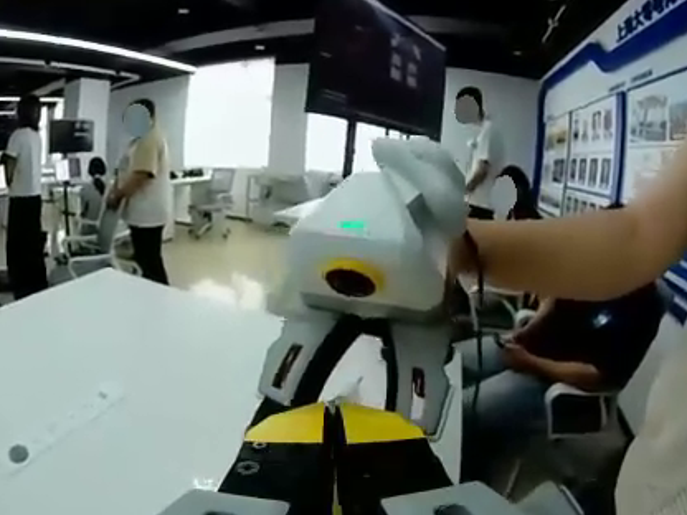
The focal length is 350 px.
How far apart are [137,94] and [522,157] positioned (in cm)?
674.8

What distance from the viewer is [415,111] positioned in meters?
0.999

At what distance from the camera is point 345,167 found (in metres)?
1.046

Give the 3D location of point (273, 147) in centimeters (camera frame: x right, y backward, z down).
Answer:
(-107.7, -513.1, -168.8)

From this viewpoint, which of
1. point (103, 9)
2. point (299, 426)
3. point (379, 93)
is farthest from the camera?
point (103, 9)

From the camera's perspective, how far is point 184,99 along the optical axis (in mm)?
5221

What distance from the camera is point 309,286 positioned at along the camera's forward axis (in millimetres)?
171

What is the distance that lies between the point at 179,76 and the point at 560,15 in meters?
5.916

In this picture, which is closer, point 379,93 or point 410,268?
point 410,268

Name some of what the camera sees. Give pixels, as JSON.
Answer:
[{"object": "round grey inset", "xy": [20, 453]}]

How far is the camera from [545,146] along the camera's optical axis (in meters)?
3.669

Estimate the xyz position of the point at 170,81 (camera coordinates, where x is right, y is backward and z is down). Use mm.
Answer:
(-3118, -5203, -3168)

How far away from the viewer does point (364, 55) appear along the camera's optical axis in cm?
78.0

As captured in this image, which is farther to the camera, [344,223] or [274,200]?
[274,200]

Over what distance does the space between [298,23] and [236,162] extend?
8.079 feet

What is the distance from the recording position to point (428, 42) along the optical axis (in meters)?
0.951

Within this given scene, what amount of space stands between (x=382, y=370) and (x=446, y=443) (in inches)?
9.28

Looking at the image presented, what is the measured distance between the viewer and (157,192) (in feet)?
6.836
